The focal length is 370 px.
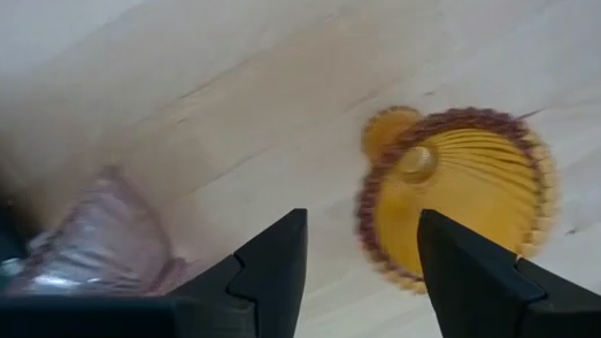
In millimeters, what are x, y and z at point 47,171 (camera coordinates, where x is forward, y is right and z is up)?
(209, -136, -1)

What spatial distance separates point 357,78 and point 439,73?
0.04 meters

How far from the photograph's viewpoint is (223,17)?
182 mm

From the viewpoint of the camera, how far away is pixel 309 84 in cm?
19.3

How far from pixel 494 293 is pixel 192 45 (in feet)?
0.56

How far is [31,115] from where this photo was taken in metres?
0.20

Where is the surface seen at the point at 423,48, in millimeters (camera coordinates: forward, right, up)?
(186, 64, 62)

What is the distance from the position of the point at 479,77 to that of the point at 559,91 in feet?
0.16

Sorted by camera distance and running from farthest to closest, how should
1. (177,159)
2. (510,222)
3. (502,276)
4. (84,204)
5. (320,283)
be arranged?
(320,283), (177,159), (84,204), (510,222), (502,276)

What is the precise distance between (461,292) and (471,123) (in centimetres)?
5.5

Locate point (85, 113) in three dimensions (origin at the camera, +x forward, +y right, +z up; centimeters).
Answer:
(19.8, -11.0, 2.9)

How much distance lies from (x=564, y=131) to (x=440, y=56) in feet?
0.29

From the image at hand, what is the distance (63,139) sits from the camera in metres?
0.20

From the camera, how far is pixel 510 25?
0.18m

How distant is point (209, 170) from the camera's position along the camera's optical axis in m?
0.21

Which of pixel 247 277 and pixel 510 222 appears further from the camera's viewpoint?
pixel 510 222

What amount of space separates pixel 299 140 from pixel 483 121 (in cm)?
10.9

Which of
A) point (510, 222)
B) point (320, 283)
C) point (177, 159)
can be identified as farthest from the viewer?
point (320, 283)

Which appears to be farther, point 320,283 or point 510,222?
point 320,283

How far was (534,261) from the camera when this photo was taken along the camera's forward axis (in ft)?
0.76

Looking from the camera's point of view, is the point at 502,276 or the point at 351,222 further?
the point at 351,222

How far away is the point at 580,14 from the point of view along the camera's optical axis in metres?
0.18

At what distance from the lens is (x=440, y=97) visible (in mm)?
195
